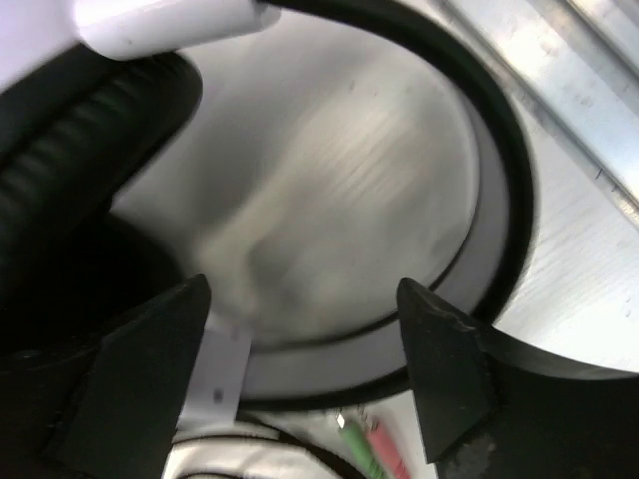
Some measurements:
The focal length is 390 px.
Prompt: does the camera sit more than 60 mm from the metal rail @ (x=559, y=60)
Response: yes

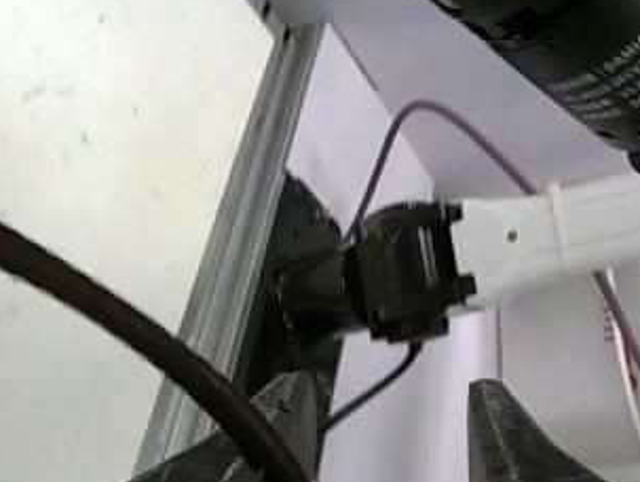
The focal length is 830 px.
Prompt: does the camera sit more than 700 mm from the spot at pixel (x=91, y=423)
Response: no

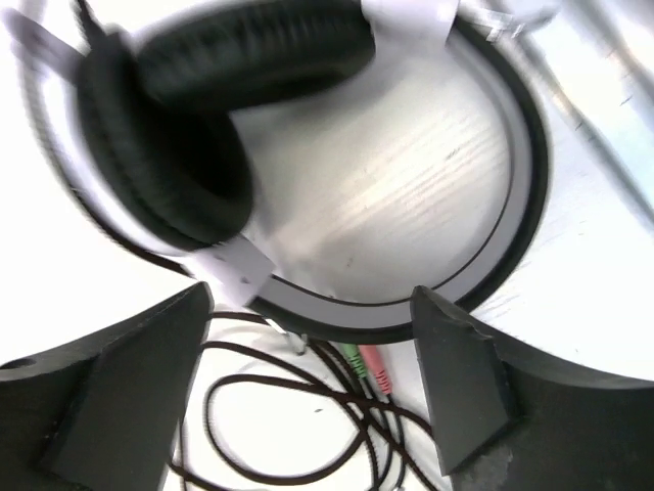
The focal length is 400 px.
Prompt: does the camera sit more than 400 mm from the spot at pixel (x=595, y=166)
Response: no

